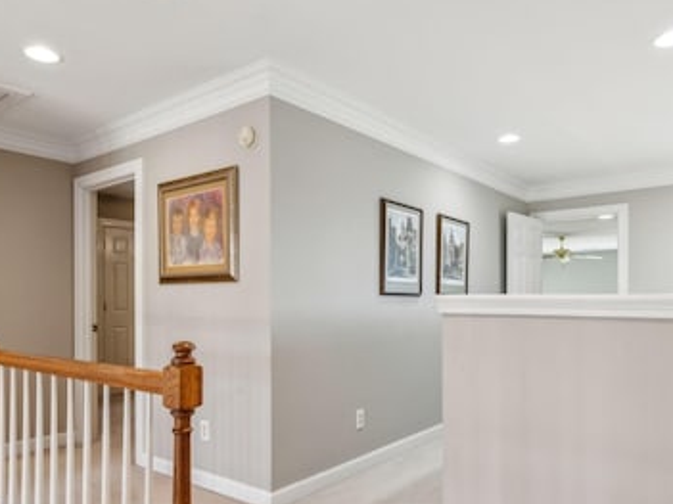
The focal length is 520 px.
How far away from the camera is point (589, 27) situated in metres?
2.52

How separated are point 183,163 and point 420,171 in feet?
5.98

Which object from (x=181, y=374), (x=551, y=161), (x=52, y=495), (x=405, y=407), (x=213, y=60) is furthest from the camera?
(x=551, y=161)

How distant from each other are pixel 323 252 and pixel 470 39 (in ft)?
4.52

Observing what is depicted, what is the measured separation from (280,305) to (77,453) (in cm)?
214

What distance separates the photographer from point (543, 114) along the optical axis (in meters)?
3.67

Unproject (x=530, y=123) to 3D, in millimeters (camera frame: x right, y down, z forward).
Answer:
(1413, -915, 3869)

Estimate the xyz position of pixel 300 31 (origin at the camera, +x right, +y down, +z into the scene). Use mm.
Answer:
(-168, -1017, 2546)

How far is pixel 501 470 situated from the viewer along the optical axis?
192 cm

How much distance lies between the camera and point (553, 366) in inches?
72.6

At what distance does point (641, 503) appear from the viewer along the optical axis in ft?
5.30

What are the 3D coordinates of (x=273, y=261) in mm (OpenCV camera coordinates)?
(-346, 64, 2857)

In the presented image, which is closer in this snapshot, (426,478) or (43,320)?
(426,478)

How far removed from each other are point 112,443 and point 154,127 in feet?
7.84

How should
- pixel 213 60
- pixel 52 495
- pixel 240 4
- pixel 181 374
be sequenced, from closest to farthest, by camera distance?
pixel 181 374 < pixel 52 495 < pixel 240 4 < pixel 213 60

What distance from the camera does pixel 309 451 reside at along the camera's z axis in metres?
2.96

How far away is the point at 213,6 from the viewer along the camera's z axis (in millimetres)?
2333

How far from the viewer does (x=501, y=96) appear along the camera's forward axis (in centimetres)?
337

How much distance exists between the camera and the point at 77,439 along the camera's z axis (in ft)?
13.0

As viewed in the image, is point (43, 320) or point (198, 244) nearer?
point (198, 244)

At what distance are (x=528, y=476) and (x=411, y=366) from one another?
2.05 m

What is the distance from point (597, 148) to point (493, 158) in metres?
0.84
